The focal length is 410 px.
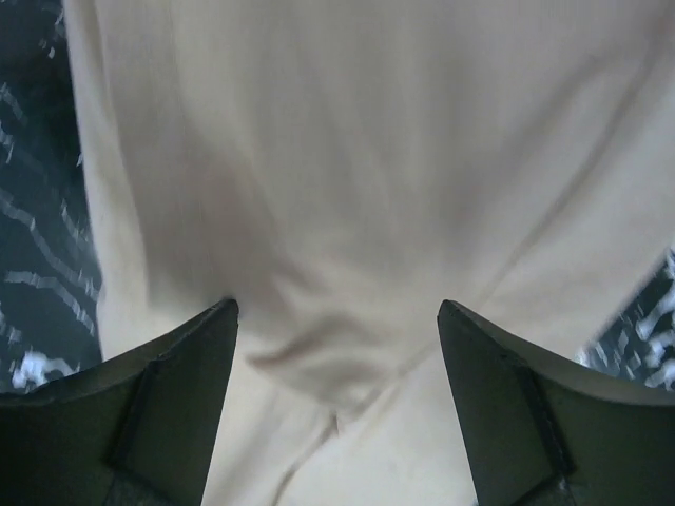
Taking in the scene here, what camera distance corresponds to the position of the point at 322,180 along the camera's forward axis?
0.155 metres

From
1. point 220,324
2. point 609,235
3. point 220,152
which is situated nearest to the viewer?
point 220,324

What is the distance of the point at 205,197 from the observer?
0.159 meters

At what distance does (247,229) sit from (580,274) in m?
0.146

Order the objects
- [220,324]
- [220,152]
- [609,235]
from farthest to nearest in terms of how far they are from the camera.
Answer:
[609,235] → [220,152] → [220,324]

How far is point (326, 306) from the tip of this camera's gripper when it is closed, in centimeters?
3.0

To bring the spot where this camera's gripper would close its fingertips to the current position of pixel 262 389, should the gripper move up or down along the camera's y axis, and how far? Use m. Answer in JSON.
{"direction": "down", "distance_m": 0.044}

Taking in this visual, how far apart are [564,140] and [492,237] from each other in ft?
0.148

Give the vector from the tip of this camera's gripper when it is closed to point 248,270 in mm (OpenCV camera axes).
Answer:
(-37, -14, 22)

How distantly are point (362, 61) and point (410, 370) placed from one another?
140 millimetres

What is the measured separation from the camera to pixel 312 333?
7.27 inches

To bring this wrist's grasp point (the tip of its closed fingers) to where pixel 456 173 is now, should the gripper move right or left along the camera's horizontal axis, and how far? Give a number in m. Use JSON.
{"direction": "right", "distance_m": 0.044}

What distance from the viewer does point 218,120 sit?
14.6cm

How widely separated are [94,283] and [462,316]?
6.16 inches

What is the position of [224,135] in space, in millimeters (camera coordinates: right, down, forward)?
(-42, -44, 148)

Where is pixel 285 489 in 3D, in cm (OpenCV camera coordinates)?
(-3.3, 13.6, 24.0)

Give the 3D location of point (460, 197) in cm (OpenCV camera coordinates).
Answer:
(4.6, -2.3, 15.9)

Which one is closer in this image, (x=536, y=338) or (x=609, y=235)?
(x=609, y=235)

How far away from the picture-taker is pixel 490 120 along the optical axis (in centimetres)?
14.5

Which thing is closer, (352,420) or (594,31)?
(594,31)

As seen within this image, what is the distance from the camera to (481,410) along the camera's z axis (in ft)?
0.352

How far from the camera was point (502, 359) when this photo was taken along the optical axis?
9.3 cm

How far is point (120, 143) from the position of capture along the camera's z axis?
0.491 feet

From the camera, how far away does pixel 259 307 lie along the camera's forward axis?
17.9cm

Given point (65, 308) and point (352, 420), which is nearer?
point (65, 308)

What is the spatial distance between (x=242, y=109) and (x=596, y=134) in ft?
0.418

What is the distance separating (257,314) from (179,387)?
83 millimetres
